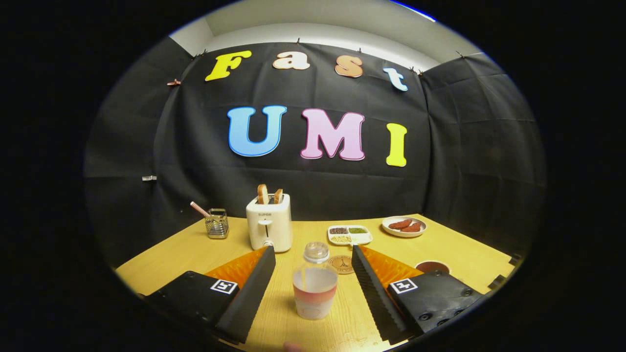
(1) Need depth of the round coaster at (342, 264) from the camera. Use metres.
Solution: 0.371 metres
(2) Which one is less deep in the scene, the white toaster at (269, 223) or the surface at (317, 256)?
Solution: the surface at (317, 256)
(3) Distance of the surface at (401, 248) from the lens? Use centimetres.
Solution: 43.5 centimetres
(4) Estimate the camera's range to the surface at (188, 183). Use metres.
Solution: 0.652 metres
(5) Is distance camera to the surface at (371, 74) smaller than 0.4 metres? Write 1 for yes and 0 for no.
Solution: 0
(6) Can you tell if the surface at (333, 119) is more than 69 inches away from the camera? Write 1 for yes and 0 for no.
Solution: 0
